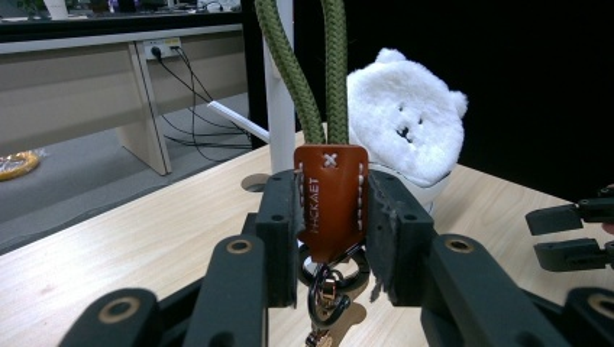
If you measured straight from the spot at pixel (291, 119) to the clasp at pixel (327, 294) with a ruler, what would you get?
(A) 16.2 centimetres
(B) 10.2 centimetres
(A) 16.2 centimetres
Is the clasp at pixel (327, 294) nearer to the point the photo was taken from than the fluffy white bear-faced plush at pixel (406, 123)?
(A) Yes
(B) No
(A) Yes
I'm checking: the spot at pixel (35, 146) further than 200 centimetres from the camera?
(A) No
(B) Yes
(A) No
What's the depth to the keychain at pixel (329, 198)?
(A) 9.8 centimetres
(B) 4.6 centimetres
(A) 9.8 centimetres
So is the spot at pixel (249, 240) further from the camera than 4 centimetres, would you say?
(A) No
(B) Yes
(B) Yes
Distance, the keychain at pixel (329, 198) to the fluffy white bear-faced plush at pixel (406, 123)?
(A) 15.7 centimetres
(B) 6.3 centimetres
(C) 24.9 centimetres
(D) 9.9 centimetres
(C) 24.9 centimetres
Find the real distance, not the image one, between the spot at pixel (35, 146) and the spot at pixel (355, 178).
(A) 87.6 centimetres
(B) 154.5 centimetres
(B) 154.5 centimetres
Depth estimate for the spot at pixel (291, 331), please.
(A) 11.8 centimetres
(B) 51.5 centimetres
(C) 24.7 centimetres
(C) 24.7 centimetres
